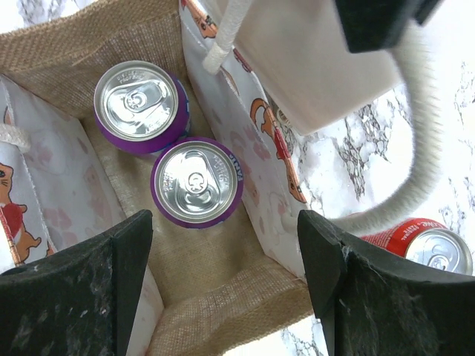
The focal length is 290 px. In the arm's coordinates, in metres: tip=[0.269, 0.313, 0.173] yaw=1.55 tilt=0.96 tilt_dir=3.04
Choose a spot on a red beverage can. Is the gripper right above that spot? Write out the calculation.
Red beverage can: at (421, 240)
Where the gripper would land: (219, 212)
Offset right in the image ~ 0.145 m
Offset up in the image ~ -0.022 m
Image right, in the arm's axes = (cos(yaw), sin(yaw)) = (cos(1.55), sin(1.55)) = (0.021, 1.000)
Image up, in the arm's axes = (-sin(yaw), cos(yaw)) = (-1.000, 0.021)
Move = offset right * image right + offset up * image up = 0.145 * (0.021, 1.000) + (-0.022) * (-1.000, 0.021) = (0.025, 0.145) m
Target = tip + move = (0.269, 0.313) + (0.025, 0.145) = (0.294, 0.458) m
Length of the move = sqrt(0.025**2 + 0.145**2) = 0.147 m
Lined up (within 0.02 m)? 0.147 >= 0.02, so no
